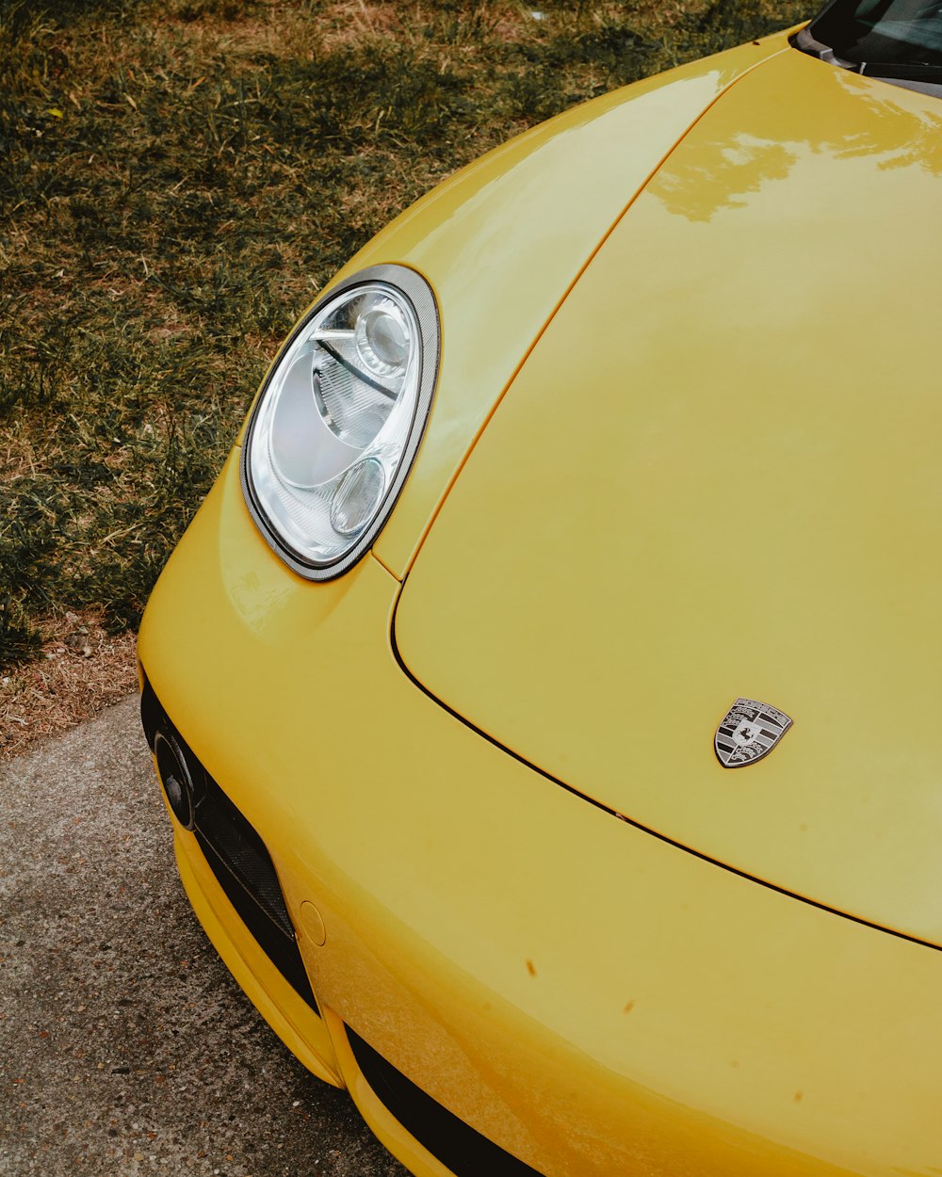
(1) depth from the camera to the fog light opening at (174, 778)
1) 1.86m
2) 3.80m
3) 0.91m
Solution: 1)
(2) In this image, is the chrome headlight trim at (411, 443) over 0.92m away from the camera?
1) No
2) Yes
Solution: 2)
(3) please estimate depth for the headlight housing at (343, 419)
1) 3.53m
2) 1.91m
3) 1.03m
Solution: 2)
